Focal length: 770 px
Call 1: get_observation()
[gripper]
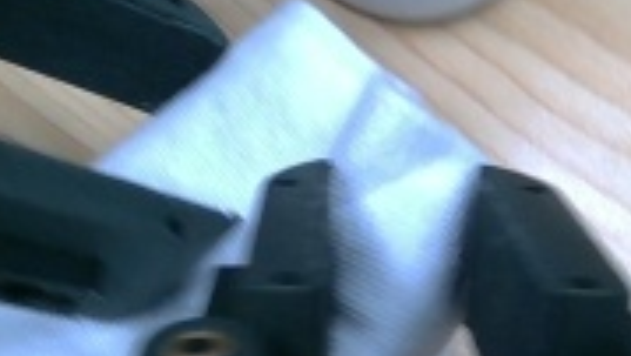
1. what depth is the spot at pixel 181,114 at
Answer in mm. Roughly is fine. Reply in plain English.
Roughly 126mm from the viewpoint.
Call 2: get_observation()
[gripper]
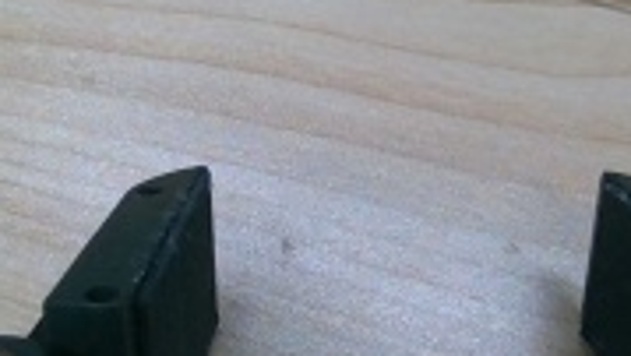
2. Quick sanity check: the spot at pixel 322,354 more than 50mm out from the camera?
Yep
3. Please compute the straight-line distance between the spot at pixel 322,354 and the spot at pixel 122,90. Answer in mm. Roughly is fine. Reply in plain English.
The distance is about 58mm.
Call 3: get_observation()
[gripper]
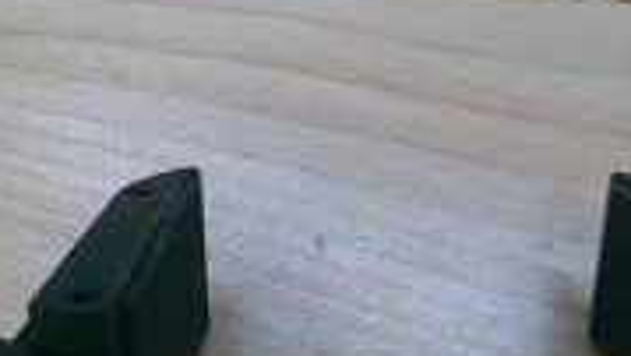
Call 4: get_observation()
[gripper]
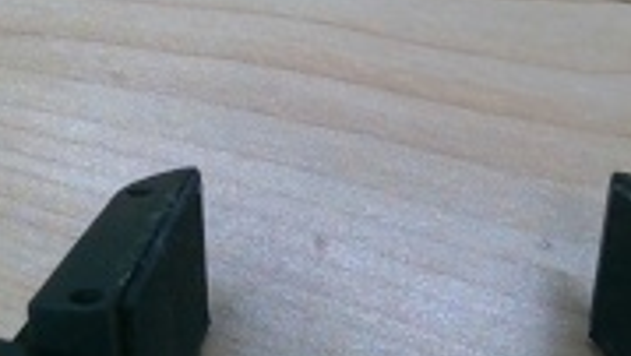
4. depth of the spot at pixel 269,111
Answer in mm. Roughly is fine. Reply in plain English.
129mm, roughly.
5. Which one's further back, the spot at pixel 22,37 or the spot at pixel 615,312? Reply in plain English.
Probably the spot at pixel 22,37.
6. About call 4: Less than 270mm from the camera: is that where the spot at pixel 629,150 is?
Yep
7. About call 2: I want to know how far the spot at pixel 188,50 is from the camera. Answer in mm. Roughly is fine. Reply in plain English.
Approximately 136mm.
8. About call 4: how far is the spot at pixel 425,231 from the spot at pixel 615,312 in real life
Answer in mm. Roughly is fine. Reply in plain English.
The distance is about 32mm.
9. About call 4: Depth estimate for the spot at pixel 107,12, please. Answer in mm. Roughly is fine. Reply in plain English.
It's 140mm away.
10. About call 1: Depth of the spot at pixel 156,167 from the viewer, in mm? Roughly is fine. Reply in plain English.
Roughly 121mm from the viewpoint.
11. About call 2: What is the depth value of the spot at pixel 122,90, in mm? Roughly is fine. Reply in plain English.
It's about 132mm away.
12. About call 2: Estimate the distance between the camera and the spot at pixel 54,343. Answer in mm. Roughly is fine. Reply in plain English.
68mm or so.
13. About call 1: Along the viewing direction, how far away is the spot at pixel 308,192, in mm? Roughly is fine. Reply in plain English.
About 97mm.
